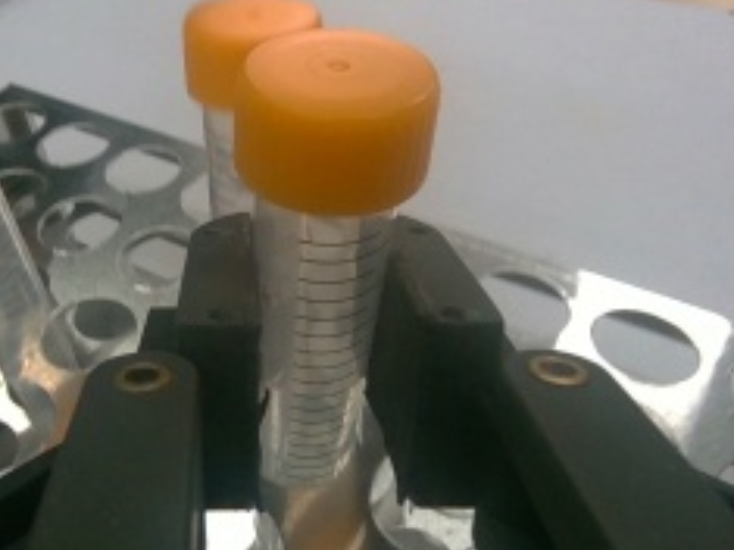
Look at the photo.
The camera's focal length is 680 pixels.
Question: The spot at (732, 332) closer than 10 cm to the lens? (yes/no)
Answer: no

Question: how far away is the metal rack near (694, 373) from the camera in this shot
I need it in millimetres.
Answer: I'd estimate 129 mm.

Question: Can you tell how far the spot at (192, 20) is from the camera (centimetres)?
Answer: Close to 9.7 cm.

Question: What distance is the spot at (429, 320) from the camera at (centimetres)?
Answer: Close to 7.7 cm.

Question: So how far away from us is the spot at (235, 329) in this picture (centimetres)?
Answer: About 7.3 cm from the camera.

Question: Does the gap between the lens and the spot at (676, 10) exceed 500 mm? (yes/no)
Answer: no

